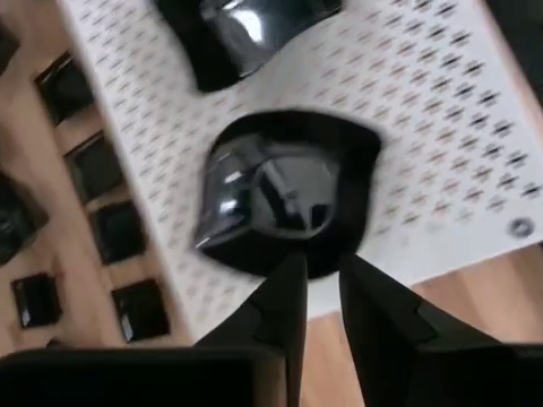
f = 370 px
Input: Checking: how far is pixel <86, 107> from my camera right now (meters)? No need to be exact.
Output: Approximately 0.43 m
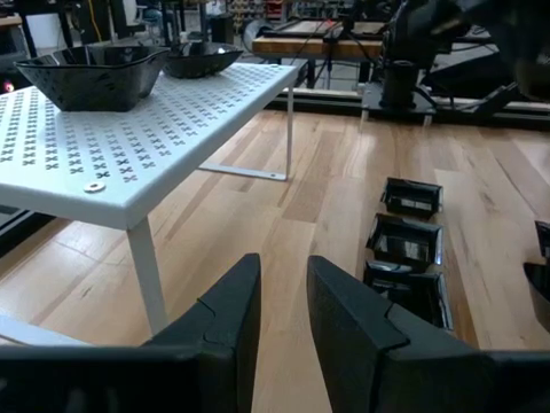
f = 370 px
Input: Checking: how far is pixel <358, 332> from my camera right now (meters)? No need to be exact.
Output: Approximately 0.07 m
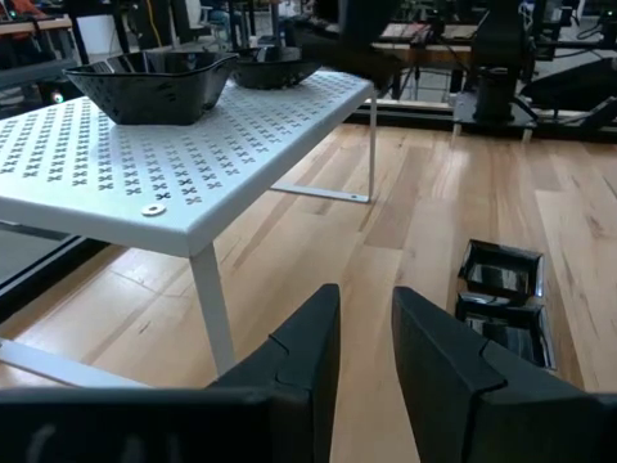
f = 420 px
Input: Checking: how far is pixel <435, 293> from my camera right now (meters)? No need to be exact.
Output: Approximately 0.33 m
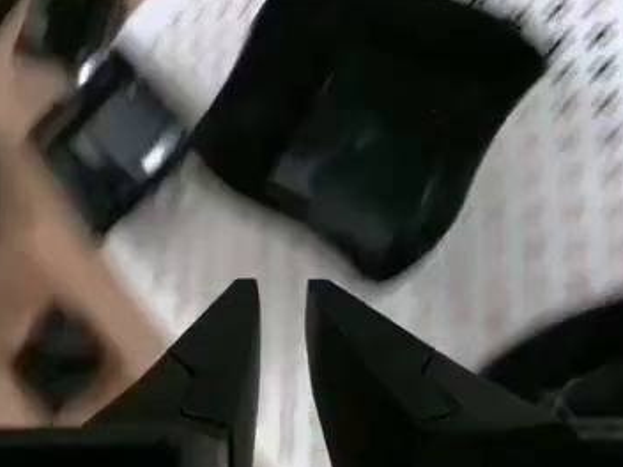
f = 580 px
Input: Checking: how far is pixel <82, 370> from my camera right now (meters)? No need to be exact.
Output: Approximately 0.39 m
